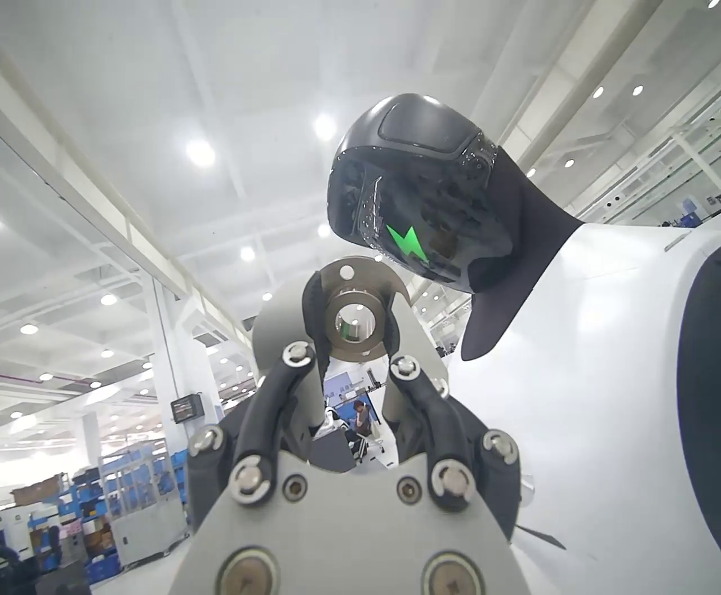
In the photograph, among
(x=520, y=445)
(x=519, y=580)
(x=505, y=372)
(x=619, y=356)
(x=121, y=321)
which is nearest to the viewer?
(x=519, y=580)

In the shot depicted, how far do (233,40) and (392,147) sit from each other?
167.72 inches

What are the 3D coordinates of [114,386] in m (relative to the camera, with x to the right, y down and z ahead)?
(-5.769, 2.073, 6.237)

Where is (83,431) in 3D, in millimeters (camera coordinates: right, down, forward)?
(-6283, 3056, 5838)

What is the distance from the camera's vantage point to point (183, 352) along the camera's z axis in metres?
5.74

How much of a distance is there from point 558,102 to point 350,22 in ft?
11.50

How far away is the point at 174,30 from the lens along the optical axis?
269.7 centimetres

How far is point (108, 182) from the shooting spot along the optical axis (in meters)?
3.80

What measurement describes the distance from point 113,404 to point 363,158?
871.1 cm

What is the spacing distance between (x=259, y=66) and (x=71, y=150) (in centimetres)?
271.2

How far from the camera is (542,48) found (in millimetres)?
3778

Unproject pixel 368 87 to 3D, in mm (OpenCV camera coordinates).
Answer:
(247, -3217, 3942)

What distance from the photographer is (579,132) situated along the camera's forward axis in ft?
15.35

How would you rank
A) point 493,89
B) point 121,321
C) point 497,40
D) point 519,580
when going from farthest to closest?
point 121,321, point 493,89, point 497,40, point 519,580

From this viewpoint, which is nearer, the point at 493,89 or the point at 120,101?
the point at 120,101

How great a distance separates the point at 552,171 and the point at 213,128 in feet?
21.89

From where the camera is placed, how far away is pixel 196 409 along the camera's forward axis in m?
5.57

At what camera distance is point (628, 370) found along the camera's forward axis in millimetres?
144

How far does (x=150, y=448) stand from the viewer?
17.029 feet

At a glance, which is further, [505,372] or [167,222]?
[167,222]

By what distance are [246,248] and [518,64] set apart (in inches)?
232.99

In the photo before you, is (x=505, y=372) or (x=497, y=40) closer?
(x=505, y=372)

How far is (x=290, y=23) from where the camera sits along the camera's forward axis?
2998mm
